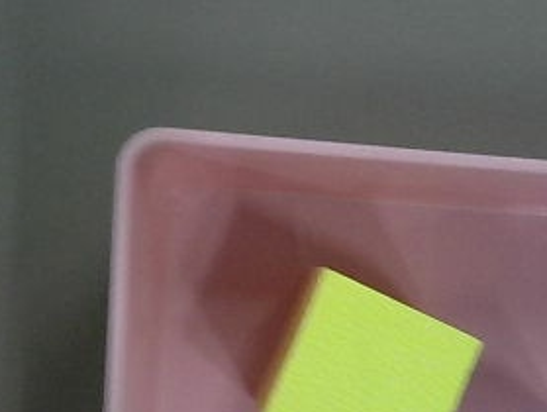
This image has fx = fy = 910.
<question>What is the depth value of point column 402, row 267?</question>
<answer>Approx. 39.6 cm.</answer>
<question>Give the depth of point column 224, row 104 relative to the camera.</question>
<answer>Approx. 39.8 cm.</answer>
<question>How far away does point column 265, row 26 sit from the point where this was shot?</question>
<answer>Approx. 40.0 cm.</answer>
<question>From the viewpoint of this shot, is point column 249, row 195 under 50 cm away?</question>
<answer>Yes.</answer>
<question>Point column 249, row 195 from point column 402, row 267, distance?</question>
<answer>Approx. 7.3 cm.</answer>
